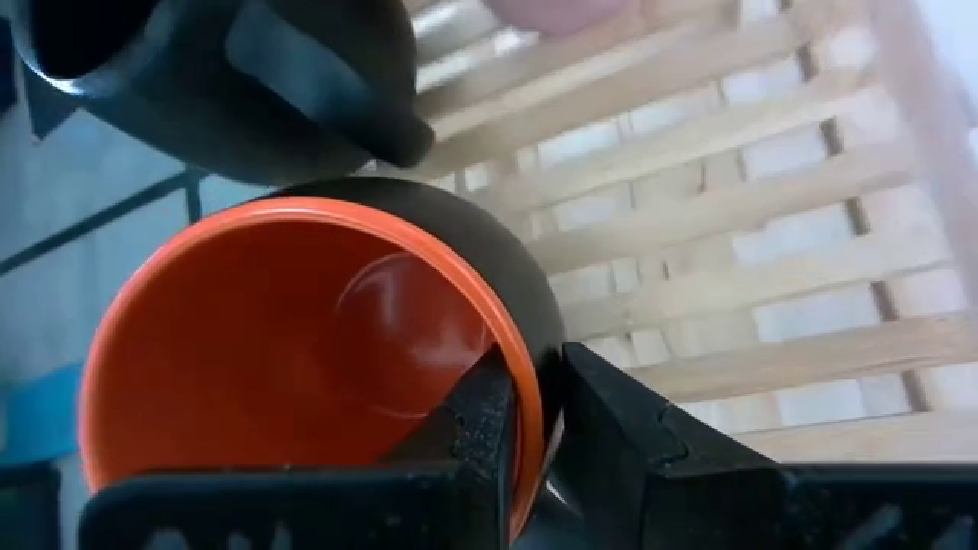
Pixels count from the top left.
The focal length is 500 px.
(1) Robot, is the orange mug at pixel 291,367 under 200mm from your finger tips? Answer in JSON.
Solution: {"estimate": true}
